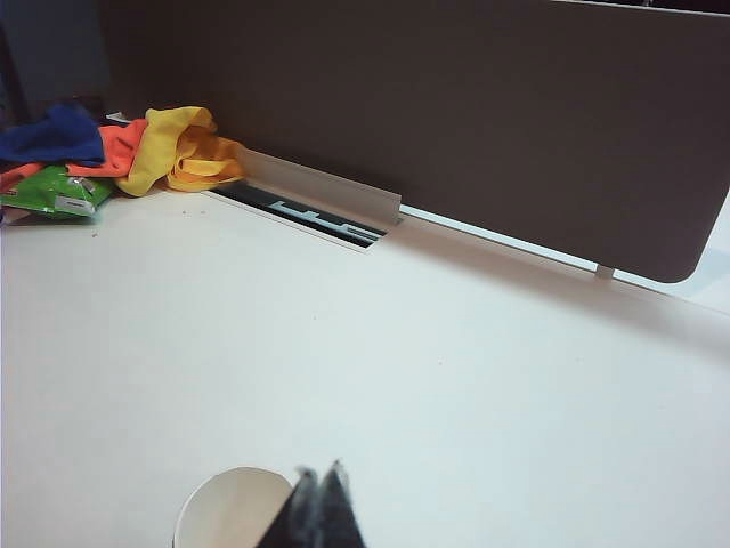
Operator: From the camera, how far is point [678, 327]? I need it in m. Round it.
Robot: Approximately 0.65m
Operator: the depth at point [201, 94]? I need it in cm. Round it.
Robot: Approximately 101cm
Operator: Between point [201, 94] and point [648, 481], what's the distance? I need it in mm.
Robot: Approximately 956mm
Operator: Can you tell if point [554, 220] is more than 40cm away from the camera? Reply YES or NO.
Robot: YES
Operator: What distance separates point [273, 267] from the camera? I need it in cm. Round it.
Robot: Approximately 74cm
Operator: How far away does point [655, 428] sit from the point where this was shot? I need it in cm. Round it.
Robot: Approximately 52cm
